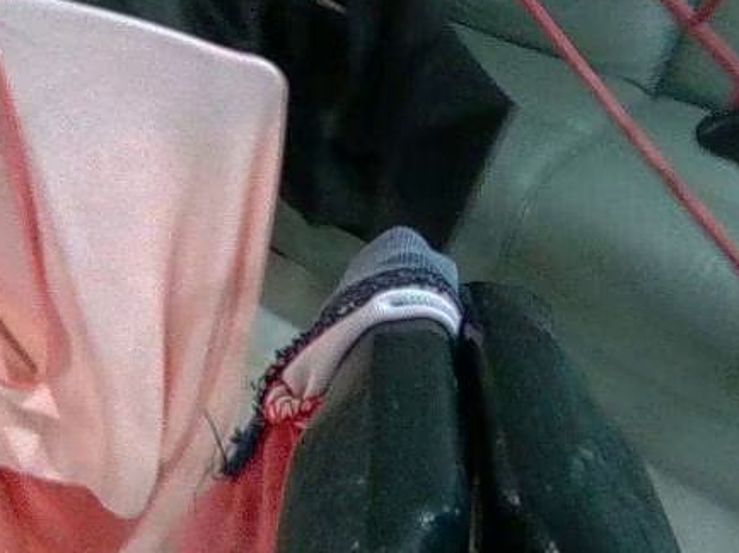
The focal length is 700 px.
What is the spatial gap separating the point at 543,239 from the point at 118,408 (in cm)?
52.4

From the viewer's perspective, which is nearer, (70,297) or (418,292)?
(418,292)

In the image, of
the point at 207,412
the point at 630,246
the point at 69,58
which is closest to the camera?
the point at 69,58

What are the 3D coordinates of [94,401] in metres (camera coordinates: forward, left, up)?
(0.460, 0.180, -0.082)

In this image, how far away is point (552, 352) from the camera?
0.07 metres

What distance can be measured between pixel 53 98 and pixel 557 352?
13.72 inches

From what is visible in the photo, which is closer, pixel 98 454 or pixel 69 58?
pixel 69 58

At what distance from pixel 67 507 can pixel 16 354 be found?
0.528 feet

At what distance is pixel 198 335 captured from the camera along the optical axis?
445 mm

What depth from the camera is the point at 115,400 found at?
45.9 centimetres

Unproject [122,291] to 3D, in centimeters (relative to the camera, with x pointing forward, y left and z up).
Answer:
(41.6, 14.7, -0.9)

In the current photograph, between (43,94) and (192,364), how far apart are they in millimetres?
189

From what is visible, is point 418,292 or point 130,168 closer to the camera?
point 418,292

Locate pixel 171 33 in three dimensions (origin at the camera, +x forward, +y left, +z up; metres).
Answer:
(0.356, 0.102, 0.125)

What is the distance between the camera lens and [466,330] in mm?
81

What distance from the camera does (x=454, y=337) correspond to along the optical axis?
81mm

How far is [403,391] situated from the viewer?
2.67 inches

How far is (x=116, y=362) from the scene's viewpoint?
0.44 metres

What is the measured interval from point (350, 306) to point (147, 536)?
571mm

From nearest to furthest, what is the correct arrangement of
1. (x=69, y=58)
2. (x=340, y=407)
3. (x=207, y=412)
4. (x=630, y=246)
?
(x=340, y=407)
(x=69, y=58)
(x=207, y=412)
(x=630, y=246)

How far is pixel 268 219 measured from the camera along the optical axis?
412 millimetres

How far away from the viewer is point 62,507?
1.743 feet

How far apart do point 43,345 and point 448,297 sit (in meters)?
0.41
